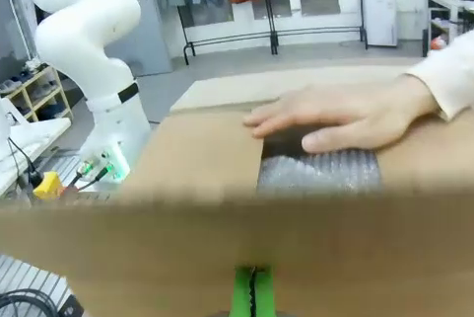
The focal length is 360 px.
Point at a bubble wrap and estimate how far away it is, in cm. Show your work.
Location: (344, 171)
Endpoints: (260, 172), (378, 170)
Apparent size = sqrt((378 - 260)^2 + (172 - 170)^2) = 118 px
Actual size ≈ 9.4 cm
Distance = focal length * actual size / apparent size = 360 * 9.4 / 118 = 28.7 cm
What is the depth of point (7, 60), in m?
2.646
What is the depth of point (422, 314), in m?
0.187
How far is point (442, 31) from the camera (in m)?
2.411
